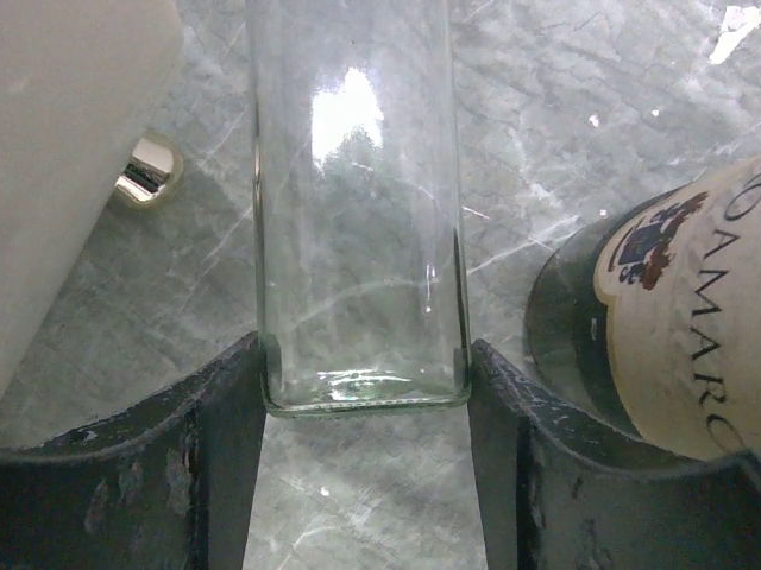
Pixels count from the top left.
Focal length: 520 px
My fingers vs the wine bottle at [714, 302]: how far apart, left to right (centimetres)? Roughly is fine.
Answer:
right 6
